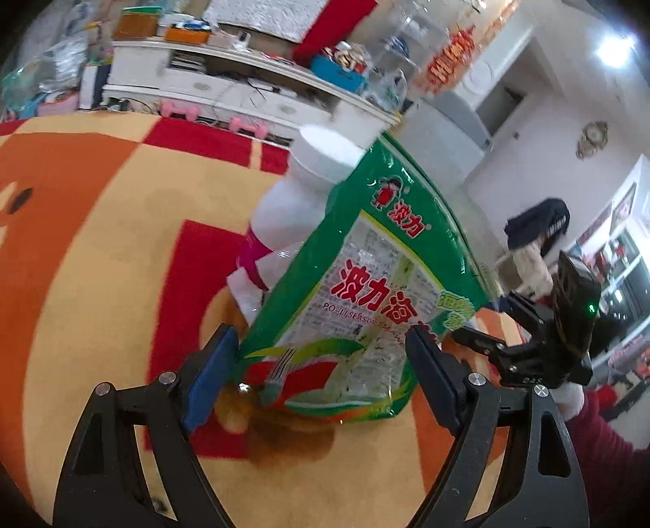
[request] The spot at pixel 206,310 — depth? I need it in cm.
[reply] The z-distance from the camera to the spot at pixel 206,310 is 15.0 cm.
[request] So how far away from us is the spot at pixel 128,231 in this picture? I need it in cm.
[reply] The camera sees the spot at pixel 128,231 at a depth of 14.8 cm.
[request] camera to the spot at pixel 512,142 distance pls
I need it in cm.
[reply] The estimated depth of the spot at pixel 512,142 from the camera is 225.1 cm.
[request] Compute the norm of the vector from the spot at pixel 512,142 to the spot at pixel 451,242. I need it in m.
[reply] As the crow flies, the spot at pixel 512,142 to the spot at pixel 451,242 is 3.591 m.
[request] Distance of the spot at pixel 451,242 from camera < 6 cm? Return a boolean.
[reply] false
